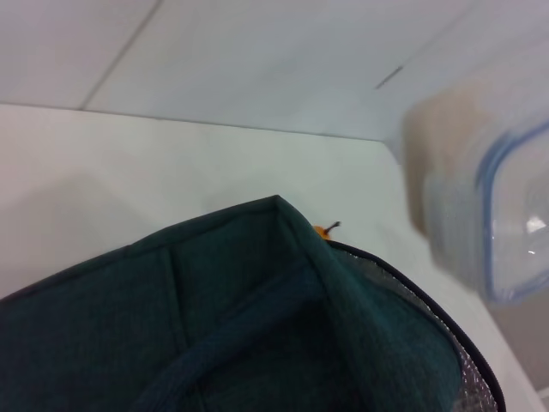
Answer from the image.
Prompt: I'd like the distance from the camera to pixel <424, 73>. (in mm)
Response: 715 mm, roughly.

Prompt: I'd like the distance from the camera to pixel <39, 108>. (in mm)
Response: 438 mm, roughly.

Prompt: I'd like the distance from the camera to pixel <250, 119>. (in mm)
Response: 621 mm, roughly.

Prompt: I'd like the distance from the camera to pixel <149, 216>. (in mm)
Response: 455 mm, roughly.

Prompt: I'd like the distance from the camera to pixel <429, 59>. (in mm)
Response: 680 mm, roughly.

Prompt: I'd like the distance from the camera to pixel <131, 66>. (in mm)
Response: 440 mm, roughly.

